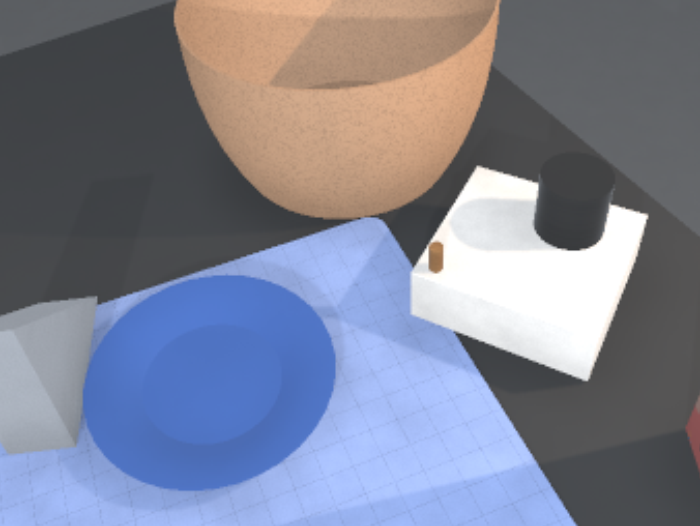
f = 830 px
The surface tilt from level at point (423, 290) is 90°.
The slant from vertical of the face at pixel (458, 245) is 90°.
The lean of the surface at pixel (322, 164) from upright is 9°.
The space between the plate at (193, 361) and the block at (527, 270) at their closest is 60mm.
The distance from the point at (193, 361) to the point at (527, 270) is 226mm.
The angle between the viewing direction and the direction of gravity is 42°.
